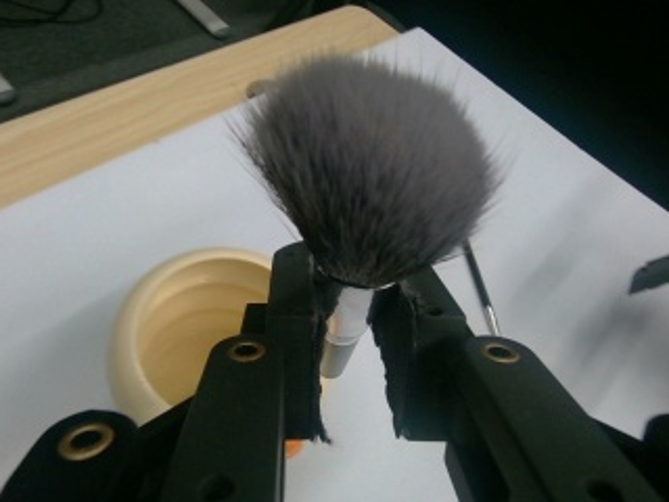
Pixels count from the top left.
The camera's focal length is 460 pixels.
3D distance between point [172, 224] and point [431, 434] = 28.9 cm
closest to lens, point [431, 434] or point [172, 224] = point [431, 434]
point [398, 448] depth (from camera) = 29.4 cm
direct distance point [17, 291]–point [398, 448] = 26.2 cm
